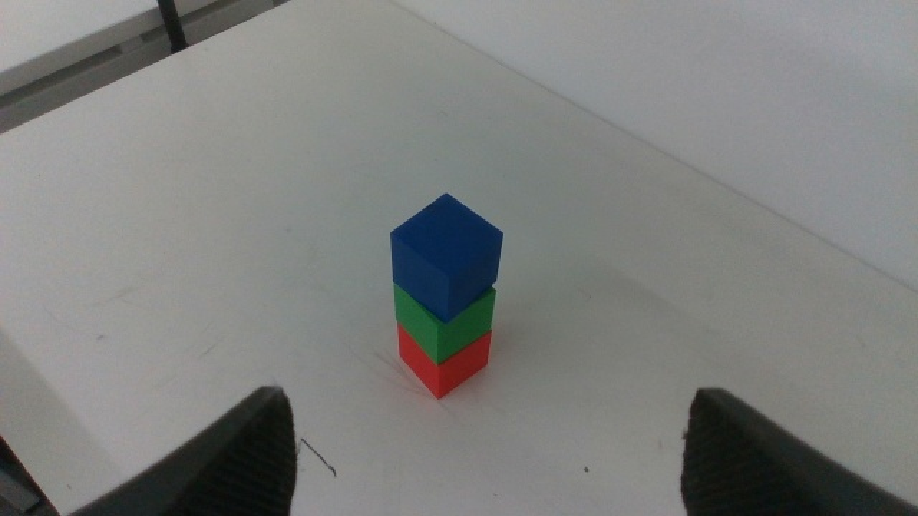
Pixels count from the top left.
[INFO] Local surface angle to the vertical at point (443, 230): 89 degrees
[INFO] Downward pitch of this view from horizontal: 53 degrees
